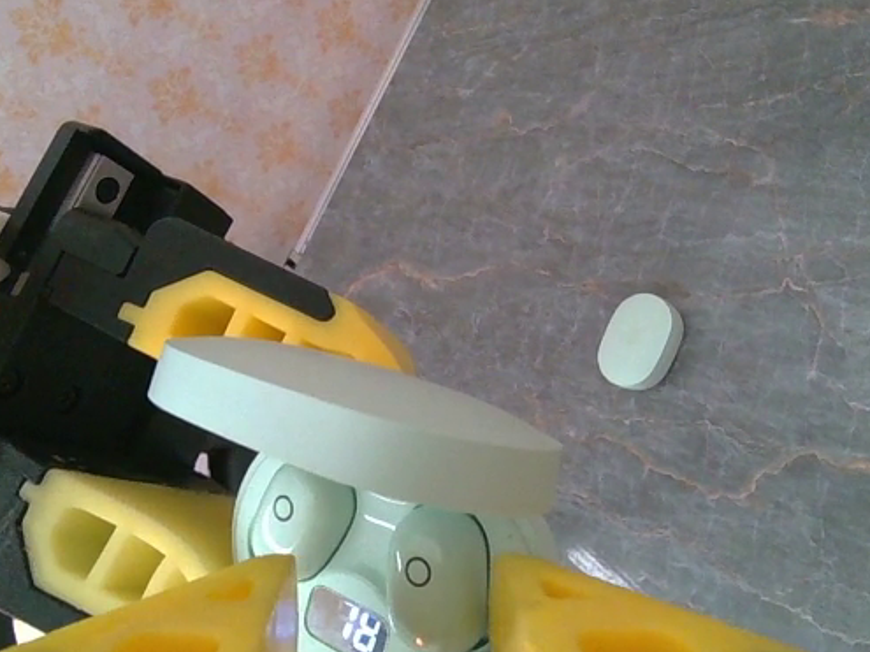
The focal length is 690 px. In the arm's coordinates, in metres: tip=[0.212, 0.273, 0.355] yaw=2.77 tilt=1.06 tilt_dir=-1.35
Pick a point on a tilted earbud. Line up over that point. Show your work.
Tilted earbud: at (433, 587)
Where the gripper would land: (408, 586)
Error right in the image ≈ 0.003 m
Error up in the image ≈ 0.000 m
Image right, in the arm's axes = (cos(yaw), sin(yaw)) = (cos(2.77), sin(2.77)) = (-0.932, 0.363)
Image up, in the arm's axes = (-sin(yaw), cos(yaw)) = (-0.363, -0.932)
Move = error right * image right + error up * image up = 0.003 * (-0.932, 0.363) + 0.000 * (-0.363, -0.932) = (-0.003, 0.001) m
Target = tip + move = (0.212, 0.273) + (-0.003, 0.001) = (0.209, 0.274) m
Distance to move = sqrt((-0.003)^2 + 0.001^2) = 0.003 m
Lined up to begin with (within 0.02 m)? 0.003 < 0.02, so yes
